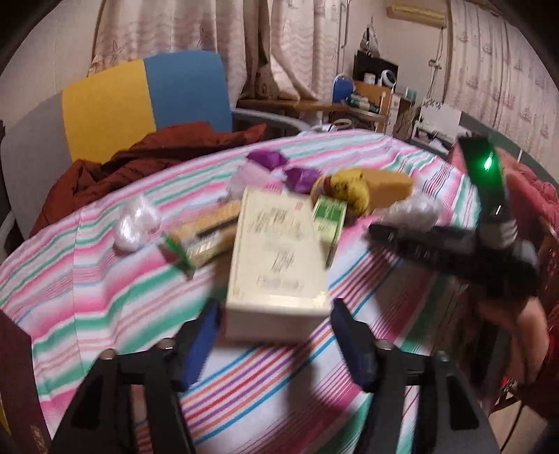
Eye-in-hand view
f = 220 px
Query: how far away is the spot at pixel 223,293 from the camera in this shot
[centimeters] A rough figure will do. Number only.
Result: 16
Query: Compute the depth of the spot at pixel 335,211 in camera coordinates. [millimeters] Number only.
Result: 200
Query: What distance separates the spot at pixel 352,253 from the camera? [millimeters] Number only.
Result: 198
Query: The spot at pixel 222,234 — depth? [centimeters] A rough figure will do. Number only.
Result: 19
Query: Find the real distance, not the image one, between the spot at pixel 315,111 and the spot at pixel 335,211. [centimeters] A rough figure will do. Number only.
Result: 97
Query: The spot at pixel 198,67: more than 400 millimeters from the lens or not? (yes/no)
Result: Yes
